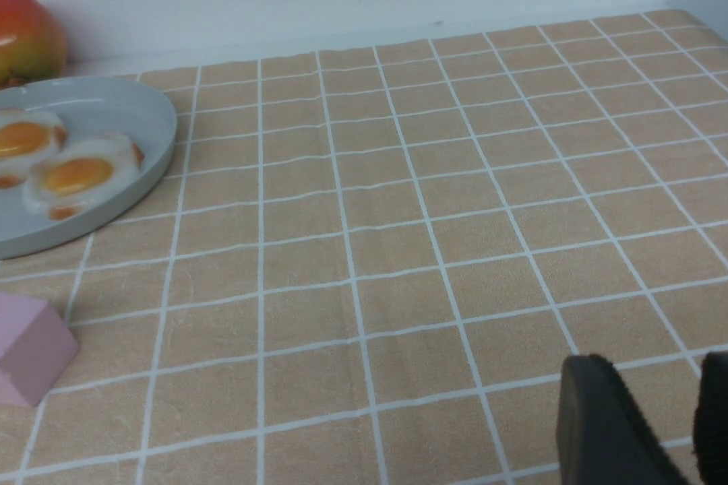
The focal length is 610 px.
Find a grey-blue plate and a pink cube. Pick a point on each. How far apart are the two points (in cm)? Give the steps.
Grey-blue plate: pixel (97, 103), depth ≈ 45.9 cm
Pink cube: pixel (19, 341), depth ≈ 25.9 cm
Gap in the image plane ≈ 16.4 cm
Depth gap = 45.9 − 25.9 = 20.0 cm
Total distance = √(gap in the image plane² + depth gap²) = √(16.4² + 20.0²) = 25.9 cm
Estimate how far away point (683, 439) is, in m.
0.244
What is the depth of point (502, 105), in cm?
43.9
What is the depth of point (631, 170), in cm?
37.6
